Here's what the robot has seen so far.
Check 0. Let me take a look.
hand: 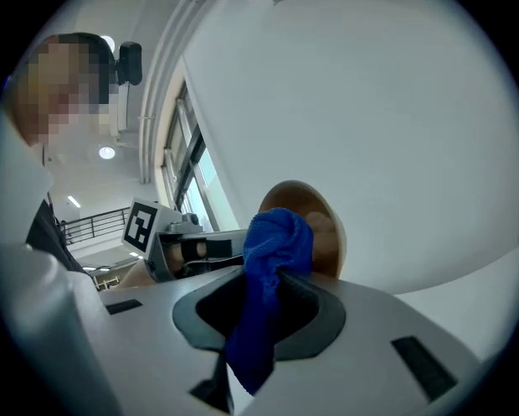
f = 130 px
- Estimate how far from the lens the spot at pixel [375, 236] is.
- 14.1 inches
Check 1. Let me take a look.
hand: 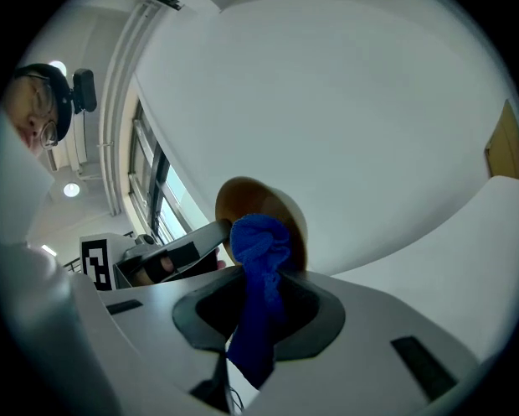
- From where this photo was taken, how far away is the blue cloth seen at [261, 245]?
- 3.7 inches
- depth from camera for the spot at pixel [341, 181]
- 16.2 inches
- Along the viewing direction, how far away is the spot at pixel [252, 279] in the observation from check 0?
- 3.5 inches
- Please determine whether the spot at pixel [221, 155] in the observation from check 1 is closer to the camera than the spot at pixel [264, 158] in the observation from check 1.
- no
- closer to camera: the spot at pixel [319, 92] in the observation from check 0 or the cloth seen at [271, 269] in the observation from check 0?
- the cloth seen at [271, 269] in the observation from check 0
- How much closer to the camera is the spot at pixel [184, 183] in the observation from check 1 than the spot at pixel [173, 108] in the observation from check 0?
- 57.3 inches
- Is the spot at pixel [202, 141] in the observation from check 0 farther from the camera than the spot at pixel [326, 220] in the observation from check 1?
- yes
